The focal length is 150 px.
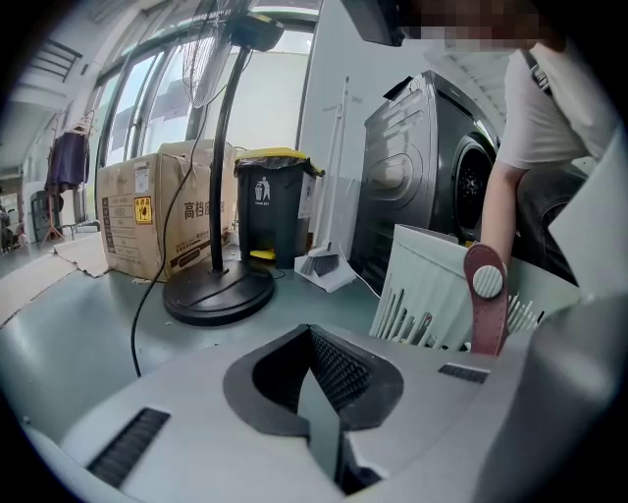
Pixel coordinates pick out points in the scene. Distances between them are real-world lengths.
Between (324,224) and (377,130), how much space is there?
52.4 centimetres

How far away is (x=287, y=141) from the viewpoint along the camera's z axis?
1.031 meters

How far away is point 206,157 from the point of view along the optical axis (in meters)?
0.634

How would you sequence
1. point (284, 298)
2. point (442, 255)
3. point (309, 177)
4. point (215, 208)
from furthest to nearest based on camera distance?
point (309, 177) > point (284, 298) > point (215, 208) > point (442, 255)

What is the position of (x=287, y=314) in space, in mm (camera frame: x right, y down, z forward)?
(-71, 189, 417)

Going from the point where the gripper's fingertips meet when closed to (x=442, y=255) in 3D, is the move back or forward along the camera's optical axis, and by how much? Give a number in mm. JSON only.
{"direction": "back", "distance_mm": 22}

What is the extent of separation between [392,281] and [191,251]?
76.4 centimetres

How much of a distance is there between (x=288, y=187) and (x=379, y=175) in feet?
1.286

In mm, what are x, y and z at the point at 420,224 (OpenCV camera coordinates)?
(315, -77, 368)

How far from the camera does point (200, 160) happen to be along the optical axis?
2.051ft

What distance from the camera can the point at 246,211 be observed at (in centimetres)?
67.0

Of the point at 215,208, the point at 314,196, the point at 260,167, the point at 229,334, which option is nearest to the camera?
the point at 229,334

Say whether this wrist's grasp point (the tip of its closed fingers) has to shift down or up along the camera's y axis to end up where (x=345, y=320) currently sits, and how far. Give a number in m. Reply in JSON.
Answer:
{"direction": "down", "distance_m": 0.158}

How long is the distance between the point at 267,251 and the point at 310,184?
0.401m

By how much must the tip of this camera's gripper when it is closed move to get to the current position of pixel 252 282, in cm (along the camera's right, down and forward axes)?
(-20.6, 5.3, 36.9)

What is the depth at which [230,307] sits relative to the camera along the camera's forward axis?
351 millimetres

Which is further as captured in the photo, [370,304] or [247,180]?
[247,180]

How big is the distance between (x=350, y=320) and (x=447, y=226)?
0.409 m

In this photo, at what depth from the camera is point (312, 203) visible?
2.568 feet

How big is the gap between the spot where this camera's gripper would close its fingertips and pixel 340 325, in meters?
0.338

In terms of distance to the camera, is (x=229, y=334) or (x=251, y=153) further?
(x=251, y=153)

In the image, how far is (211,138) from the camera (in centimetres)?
96.9

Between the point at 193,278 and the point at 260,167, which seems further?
the point at 260,167

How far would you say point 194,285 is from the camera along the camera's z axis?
1.282ft

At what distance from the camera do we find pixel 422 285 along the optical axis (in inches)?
4.32

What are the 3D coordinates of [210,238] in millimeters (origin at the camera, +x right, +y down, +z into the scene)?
(-334, -43, 437)

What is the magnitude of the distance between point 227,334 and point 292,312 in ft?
0.638
